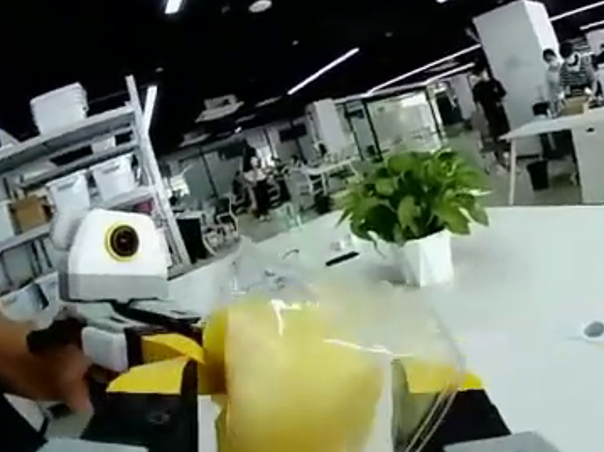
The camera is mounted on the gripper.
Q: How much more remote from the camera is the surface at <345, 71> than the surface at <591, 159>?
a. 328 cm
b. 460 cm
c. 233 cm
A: a.
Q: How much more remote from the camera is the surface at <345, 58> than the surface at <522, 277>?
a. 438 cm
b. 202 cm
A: a.
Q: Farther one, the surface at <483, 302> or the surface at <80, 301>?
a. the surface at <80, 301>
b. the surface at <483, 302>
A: b.
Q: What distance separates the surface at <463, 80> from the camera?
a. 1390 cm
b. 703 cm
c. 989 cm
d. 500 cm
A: d.
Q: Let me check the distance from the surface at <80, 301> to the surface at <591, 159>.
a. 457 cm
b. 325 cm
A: b.
